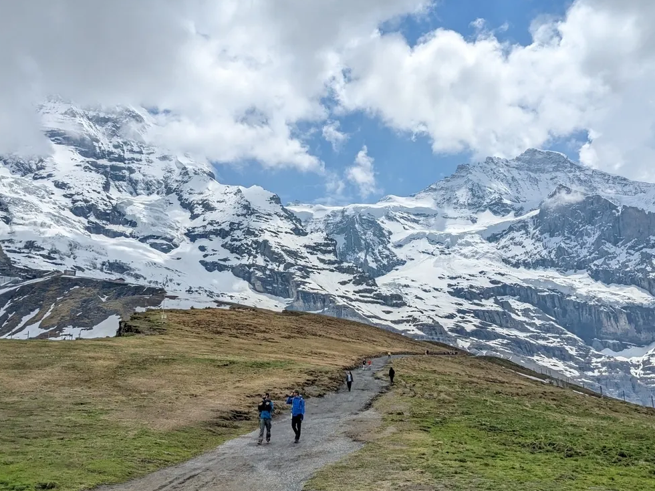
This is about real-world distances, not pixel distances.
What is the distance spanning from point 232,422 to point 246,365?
73.3ft

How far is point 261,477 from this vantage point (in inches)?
1018

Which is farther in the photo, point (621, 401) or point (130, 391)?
point (621, 401)

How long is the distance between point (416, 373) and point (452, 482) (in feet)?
170

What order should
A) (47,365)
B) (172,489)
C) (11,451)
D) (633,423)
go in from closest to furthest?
(172,489) → (11,451) → (633,423) → (47,365)

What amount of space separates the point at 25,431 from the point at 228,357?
36.9 metres

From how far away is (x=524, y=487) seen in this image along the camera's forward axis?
77.7 feet

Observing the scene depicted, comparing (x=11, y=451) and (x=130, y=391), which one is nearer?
(x=11, y=451)

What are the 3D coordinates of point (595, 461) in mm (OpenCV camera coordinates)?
(12406, 10021, 30077)

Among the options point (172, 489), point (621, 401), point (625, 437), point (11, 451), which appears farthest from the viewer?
point (621, 401)

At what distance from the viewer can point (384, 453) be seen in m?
30.0

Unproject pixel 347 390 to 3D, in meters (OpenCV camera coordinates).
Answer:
(1.84, 13.50, 60.58)

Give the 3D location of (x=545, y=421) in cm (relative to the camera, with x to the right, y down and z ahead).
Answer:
(1426, 1155, 4244)

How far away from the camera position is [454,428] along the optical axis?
3858 centimetres

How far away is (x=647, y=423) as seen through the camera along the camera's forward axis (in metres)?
48.0

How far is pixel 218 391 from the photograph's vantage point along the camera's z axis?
5036 cm

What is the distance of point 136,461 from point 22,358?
1370 inches

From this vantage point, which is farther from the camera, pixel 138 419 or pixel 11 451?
pixel 138 419

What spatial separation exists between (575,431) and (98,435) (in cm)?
2677

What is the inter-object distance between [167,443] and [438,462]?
13656mm

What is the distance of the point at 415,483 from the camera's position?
78.6 feet

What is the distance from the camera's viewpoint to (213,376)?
56506mm

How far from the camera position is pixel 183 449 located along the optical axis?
32144 millimetres
